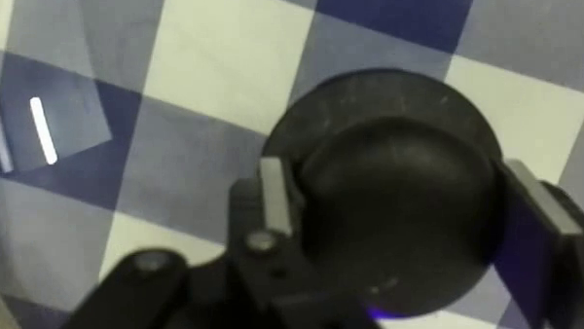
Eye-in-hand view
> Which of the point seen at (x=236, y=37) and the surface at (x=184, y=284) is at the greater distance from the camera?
The point seen at (x=236, y=37).
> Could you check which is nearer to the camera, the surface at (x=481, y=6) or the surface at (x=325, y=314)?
The surface at (x=325, y=314).
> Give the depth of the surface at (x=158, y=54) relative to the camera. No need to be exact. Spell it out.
Two hundred twelve millimetres.
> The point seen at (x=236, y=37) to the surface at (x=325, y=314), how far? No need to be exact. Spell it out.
One hundred twenty-seven millimetres.
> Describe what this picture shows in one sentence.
A dark gripper is positioned around a round black object above a blue, grey and white checkered surface.
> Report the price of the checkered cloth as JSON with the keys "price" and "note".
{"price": null, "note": "The price of the checkered cloth can't be told from the photo."}
